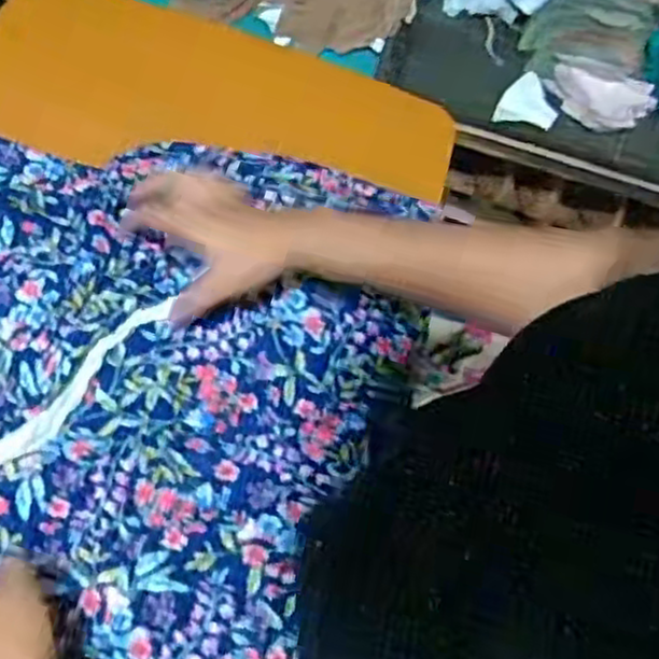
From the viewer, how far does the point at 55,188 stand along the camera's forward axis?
64.7 centimetres

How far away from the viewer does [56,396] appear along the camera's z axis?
1.882 feet

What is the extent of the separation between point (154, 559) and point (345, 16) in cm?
63.8

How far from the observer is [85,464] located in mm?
572

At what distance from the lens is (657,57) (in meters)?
0.911

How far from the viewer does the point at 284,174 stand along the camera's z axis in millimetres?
675

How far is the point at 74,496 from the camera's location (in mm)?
565

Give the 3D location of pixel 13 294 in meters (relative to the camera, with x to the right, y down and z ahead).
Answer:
(-0.261, -0.028, 0.599)

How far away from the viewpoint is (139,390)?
60.1 centimetres

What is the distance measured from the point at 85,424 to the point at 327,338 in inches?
7.99

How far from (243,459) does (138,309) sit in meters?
0.141

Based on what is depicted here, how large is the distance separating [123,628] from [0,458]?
14.8 cm

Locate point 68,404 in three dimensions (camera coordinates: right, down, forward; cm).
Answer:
(-20.5, 5.8, 58.5)

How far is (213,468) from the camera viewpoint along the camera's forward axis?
59.3 cm

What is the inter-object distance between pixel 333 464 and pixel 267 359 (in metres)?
0.093

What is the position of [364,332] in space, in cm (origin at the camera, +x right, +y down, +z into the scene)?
(2.2, -0.1, 64.7)

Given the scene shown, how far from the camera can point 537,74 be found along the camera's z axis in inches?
35.29

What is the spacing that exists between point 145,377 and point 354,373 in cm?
16.6
